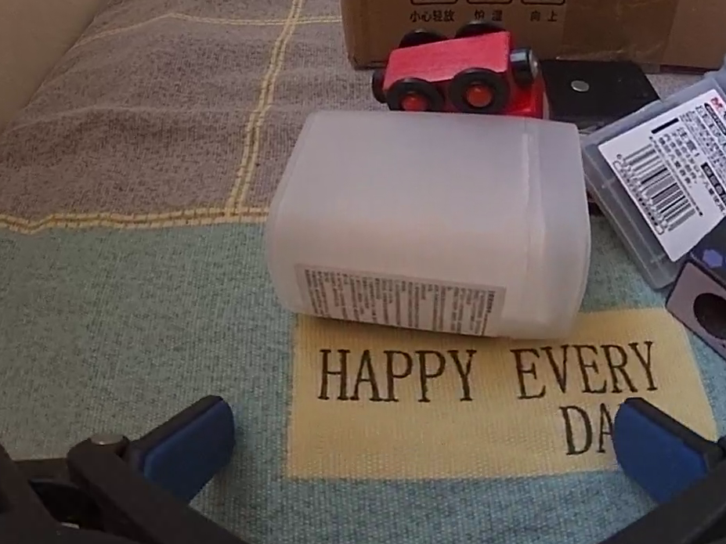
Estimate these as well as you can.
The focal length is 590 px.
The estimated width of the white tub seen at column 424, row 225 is 8.2 cm.
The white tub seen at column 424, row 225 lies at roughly 14.4 cm from the camera.
